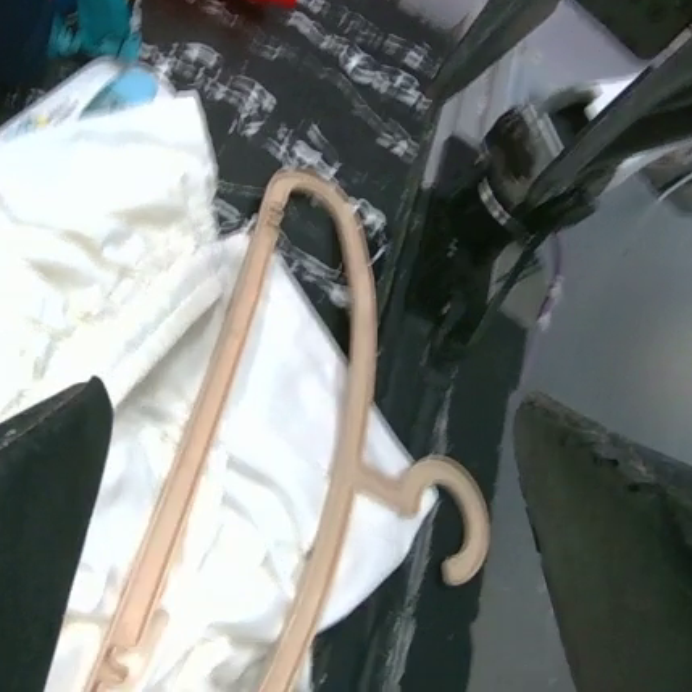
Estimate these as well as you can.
Input: Say whether the white fabric at (65, 268) is less than 320 mm from the pincer tips. Answer yes or no.
Output: yes
